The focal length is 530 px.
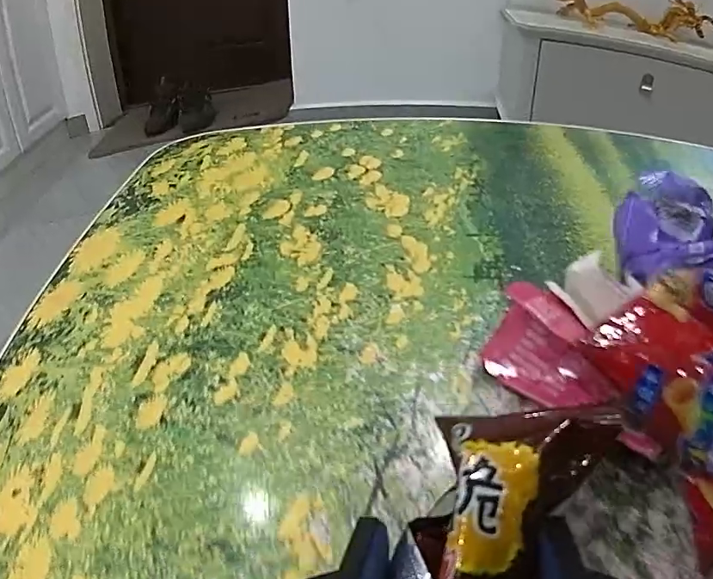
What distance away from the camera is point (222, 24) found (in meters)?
1.930

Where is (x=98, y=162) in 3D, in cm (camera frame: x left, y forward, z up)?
(93.9, 171.4, 48.9)

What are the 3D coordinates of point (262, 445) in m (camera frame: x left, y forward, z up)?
(0.031, 0.160, -0.047)

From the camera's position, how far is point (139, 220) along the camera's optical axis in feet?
0.945

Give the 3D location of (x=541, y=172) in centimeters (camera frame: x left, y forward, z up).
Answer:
(-10.3, 28.9, 7.1)

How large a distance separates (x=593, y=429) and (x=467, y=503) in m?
0.037

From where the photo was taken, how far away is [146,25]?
195.9cm

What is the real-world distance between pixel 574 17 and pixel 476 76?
1.133 feet

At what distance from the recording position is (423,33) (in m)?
1.361

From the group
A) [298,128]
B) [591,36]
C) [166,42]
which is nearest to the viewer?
[298,128]

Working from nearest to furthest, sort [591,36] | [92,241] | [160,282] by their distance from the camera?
[160,282]
[92,241]
[591,36]

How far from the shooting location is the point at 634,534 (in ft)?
0.392

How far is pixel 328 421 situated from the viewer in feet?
0.538

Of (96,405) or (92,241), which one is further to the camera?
(92,241)

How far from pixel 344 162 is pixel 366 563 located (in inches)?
10.05

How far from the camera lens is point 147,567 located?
0.129m

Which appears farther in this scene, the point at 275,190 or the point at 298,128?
the point at 298,128

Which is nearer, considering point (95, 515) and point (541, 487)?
point (541, 487)

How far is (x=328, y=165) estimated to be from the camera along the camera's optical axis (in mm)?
311

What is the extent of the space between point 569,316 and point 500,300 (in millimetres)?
51

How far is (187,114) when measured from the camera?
1763 millimetres

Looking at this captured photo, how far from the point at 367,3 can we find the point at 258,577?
149.4 cm

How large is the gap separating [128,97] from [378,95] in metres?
1.339
